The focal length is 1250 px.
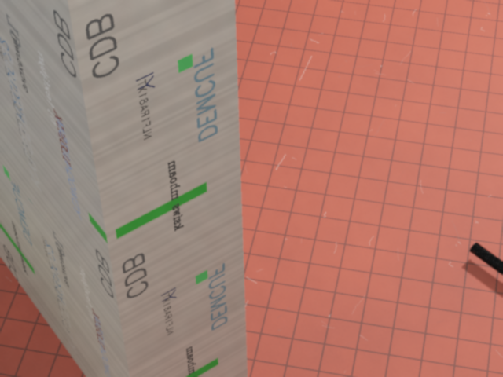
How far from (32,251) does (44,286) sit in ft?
0.066

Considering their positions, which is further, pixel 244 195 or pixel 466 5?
pixel 466 5

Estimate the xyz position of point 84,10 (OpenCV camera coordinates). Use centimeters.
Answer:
(-4.7, -5.0, 34.8)

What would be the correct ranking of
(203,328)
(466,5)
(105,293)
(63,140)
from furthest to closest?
(466,5)
(203,328)
(105,293)
(63,140)

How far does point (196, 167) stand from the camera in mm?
425

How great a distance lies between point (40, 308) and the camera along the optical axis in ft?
1.893

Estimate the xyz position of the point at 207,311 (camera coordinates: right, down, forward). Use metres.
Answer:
(-0.017, 0.048, 0.488)

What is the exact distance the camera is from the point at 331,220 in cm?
61.7

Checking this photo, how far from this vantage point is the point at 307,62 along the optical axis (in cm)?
69.2

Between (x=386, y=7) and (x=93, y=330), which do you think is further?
(x=386, y=7)

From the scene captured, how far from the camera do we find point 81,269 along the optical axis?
47.2cm

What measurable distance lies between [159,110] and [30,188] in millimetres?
109

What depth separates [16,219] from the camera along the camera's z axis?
0.533m

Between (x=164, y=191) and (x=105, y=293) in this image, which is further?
(x=105, y=293)

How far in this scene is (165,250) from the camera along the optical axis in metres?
0.445

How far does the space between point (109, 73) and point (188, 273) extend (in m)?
0.116

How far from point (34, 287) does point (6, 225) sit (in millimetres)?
32

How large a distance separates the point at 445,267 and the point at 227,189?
18.7cm

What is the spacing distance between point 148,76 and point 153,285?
0.101 meters

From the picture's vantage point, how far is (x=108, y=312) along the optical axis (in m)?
0.467

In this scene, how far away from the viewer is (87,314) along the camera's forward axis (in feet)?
1.636

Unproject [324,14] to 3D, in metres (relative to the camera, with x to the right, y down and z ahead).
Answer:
(0.042, -0.100, 0.718)

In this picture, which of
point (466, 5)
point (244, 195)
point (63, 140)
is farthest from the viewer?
point (466, 5)
